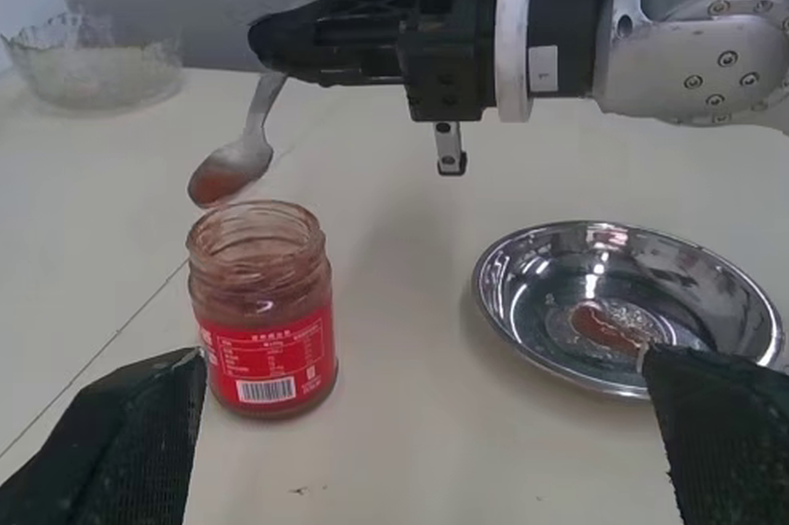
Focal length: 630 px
In the wrist camera image, does the round steel dish at pixel 655,289 need to be moved right or left to be at the jam jar at pixel 286,347?
left
Would the robot find the jam jar at pixel 286,347 narrow enough for its fingers, which open to 8.3 centimeters? Write 1 for yes and 0 for no.
1
